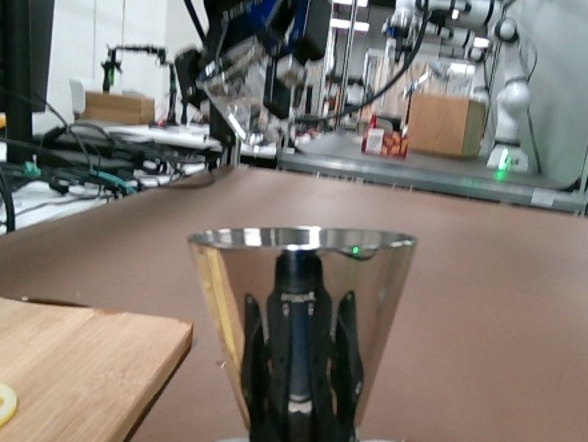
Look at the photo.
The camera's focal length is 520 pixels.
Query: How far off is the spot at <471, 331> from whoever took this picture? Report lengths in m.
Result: 0.48
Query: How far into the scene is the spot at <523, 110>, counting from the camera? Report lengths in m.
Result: 2.42
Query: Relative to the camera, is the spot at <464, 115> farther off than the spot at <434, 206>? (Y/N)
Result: Y
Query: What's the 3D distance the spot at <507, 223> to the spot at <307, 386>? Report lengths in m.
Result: 1.07
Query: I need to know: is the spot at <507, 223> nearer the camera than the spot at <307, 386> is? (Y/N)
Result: N
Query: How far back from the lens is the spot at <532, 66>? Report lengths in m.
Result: 2.39
